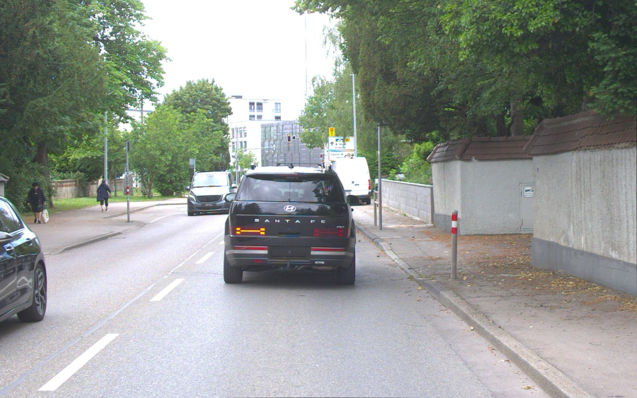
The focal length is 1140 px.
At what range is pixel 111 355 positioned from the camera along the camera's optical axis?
9865 millimetres

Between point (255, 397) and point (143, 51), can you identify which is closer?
point (255, 397)

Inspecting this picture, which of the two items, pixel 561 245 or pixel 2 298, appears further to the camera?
pixel 561 245

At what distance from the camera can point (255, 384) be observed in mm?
8600

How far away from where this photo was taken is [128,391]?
27.0 ft

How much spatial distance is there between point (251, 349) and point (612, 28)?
5.49m

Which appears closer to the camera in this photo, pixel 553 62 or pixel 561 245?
pixel 553 62

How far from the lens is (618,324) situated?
35.8 ft

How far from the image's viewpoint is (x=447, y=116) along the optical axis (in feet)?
93.5

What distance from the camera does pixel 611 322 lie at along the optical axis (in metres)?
11.0

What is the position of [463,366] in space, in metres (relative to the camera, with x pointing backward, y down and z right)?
(-9.51, 1.42, 1.23)

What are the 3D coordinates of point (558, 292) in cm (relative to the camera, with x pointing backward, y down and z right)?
(-1402, 119, 299)

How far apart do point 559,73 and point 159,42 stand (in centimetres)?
4784

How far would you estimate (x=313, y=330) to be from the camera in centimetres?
1157

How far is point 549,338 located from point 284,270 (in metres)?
6.26

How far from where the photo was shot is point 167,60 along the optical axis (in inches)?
2343

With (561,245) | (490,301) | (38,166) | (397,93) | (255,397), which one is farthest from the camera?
(38,166)

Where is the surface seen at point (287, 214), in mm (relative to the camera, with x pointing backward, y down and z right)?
(-15132, 260, -384)

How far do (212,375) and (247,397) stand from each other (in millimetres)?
970

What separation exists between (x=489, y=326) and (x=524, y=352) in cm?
165

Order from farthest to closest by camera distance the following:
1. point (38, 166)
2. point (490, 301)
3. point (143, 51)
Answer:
point (143, 51) > point (38, 166) > point (490, 301)

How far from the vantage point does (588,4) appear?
12.4 meters

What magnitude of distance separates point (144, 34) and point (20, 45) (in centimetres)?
3280
